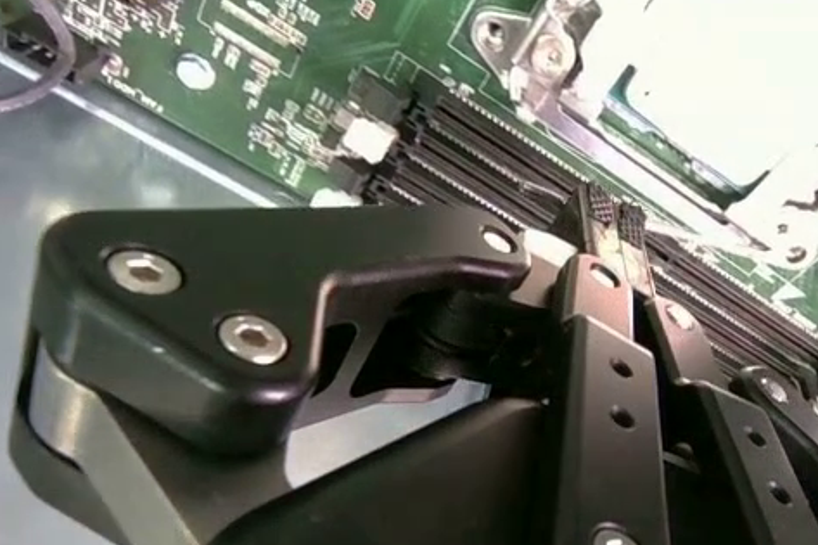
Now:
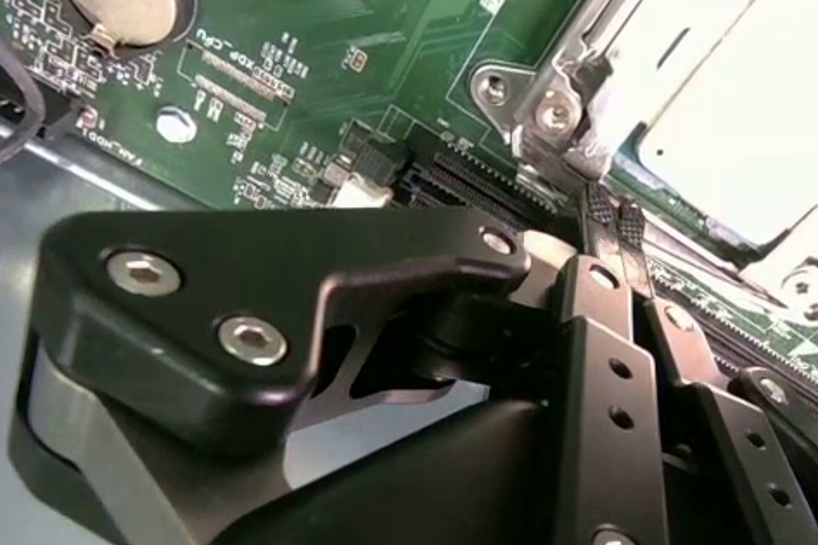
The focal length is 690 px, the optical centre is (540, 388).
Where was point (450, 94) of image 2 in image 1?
[452, 41]
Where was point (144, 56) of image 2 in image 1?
[166, 4]
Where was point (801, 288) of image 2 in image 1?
[782, 229]
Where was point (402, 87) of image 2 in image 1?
[407, 34]
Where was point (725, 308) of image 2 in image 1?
[711, 252]
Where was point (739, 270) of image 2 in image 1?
[723, 211]
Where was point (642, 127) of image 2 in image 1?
[631, 69]
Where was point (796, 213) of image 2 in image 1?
[775, 155]
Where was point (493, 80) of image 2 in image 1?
[492, 27]
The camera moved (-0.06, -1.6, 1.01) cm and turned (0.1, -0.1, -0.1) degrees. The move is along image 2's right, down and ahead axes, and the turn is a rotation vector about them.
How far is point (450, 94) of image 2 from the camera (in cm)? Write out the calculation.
Match in image 1: (452, 41)
Lens distortion: small
Corrected for the turn = (452, 41) rotated by (-0.1, 0.1, 0.1) degrees = (454, 42)
Disparity in y = 42 - 94 = -52 px
Pixels from centre = 42 - 388 = -346 px
Depth = (focal length · move down - pixels from centre · move ahead) / disparity = (690 · (-1.6) - (-346) · 1.01) / (-52) = (-1104 - (-349.46)) / (-52) = -754.54 / (-52) = 14.5 cm
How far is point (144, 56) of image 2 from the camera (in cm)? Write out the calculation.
Match in image 1: (166, 4)
Lens distortion: small
Corrected for the turn = (166, 4) rotated by (-0.1, 0.1, 0.1) degrees = (169, 5)
Disparity in y = 5 - 56 = -51 px
Pixels from centre = 5 - 388 = -383 px
Depth = (focal length · move down - pixels from centre · move ahead) / disparity = (690 · (-1.6) - (-383) · 1.01) / (-51) = (-1104 - (-386.83)) / (-51) = -717.17 / (-51) = 14.1 cm
